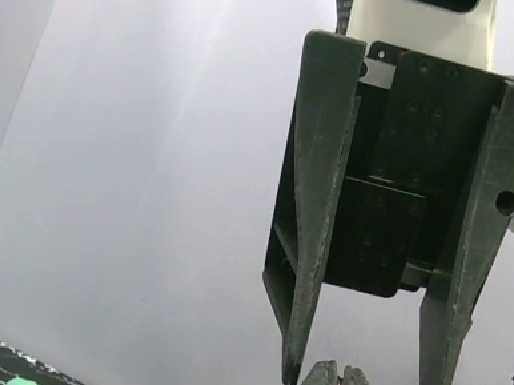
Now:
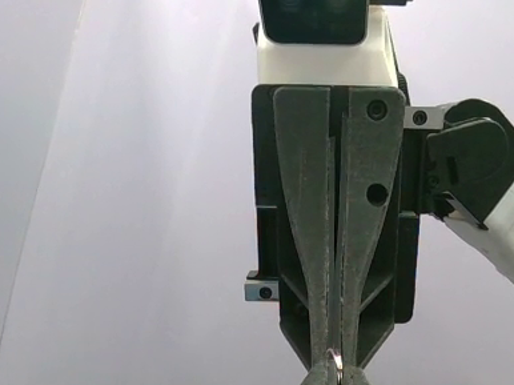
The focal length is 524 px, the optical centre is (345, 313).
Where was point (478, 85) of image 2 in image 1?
[505, 42]
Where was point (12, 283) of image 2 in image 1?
out of view
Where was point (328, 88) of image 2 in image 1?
moved
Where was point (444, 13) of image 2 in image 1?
out of view
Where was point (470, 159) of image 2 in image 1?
moved
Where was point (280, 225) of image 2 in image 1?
moved
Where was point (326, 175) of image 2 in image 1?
moved
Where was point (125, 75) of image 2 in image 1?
out of view
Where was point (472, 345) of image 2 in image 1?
hidden
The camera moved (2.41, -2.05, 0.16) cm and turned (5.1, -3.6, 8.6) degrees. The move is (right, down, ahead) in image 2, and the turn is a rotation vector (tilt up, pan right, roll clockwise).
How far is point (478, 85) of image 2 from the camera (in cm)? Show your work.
In image 1: (505, 42)
Lens distortion: small
Corrected for the turn = (505, 42) rotated by (-5.1, 3.6, -8.6) degrees = (496, 72)
Disparity in x = 496 - 478 = 18 px
Pixels from centre = 496 - 345 = 151 px
Depth = (focal length · move right - pixels from centre · move ahead) / disparity = (524 · 2.41 - 151 · 0.16) / 18 = (1262.84 - 24.16) / 18 = 1238.68 / 18 = 68.8 cm
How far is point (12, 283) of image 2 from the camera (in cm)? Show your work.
In image 1: out of view, so can't triangulate
Depth ≈ 82.9 cm
